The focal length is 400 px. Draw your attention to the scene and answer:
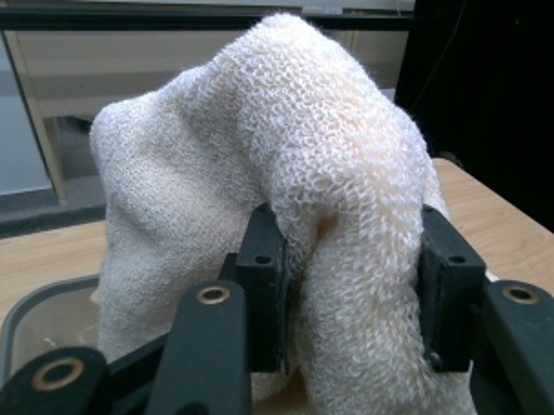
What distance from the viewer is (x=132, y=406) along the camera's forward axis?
0.066m

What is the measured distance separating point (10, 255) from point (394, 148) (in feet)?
1.672

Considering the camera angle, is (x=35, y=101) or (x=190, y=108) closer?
(x=190, y=108)

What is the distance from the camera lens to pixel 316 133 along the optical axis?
0.293 ft

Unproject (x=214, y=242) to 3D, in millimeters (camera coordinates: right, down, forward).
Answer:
(-19, 11, 122)

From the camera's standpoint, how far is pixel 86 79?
1.308 meters

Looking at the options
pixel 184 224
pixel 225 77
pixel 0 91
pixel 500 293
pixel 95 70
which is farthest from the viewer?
pixel 95 70

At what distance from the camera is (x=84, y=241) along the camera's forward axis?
49.9 centimetres

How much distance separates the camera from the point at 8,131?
49.81 inches

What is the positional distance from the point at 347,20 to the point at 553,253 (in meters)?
1.092

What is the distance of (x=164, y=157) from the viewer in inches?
5.09

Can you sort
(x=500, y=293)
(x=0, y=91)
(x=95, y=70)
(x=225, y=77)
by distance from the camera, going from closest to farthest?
(x=500, y=293)
(x=225, y=77)
(x=0, y=91)
(x=95, y=70)

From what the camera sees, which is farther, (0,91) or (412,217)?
(0,91)

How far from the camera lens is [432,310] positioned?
0.081m

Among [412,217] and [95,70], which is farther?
[95,70]

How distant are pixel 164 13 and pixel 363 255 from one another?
1229 mm

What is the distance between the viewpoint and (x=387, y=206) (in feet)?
0.284

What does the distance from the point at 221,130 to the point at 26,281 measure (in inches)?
16.89

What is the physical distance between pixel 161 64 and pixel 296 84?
1.420 m

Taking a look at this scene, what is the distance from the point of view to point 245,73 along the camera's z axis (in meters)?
0.097

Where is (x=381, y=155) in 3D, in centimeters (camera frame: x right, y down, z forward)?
(2.4, -1.2, 8.9)

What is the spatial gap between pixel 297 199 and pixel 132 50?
1.408m

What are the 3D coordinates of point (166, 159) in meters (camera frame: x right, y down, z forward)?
(-0.035, -0.015, 0.129)
